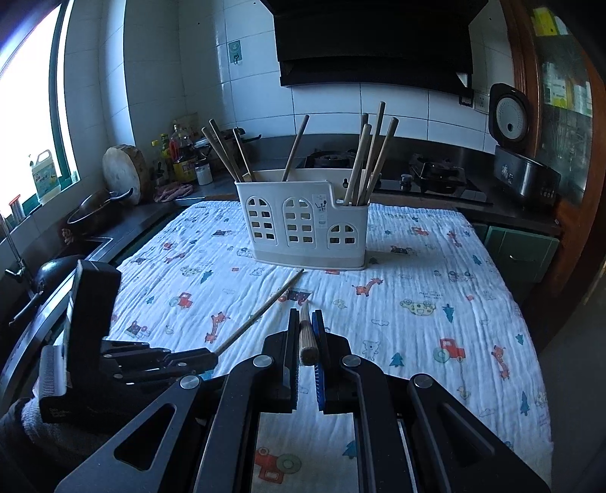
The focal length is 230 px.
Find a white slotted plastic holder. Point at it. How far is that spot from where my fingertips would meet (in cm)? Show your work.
Where the fingertips would meet: at (304, 322), depth ~ 12.9 cm
White slotted plastic holder: at (297, 223), depth ~ 33.3 cm
Ahead = object depth - fingertip depth = 33.3 - 12.9 = 20.4 cm
Right of the fingertips ~ -0.7 cm
Down from the fingertips ~ -8.6 cm
Straight-line distance = sqrt(ahead**2 + right**2 + down**2) = sqrt(20.4**2 + (-0.7)**2 + (-8.6)**2) = 22.1 cm
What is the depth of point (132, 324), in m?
0.29
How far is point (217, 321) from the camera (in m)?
0.29
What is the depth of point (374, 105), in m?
0.88
